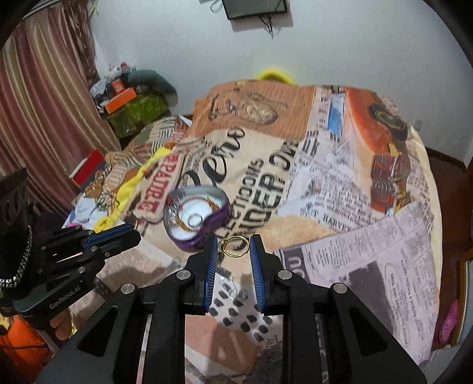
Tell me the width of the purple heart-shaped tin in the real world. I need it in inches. Approximately 4.0 in.
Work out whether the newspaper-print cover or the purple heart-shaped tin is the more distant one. The purple heart-shaped tin is further.
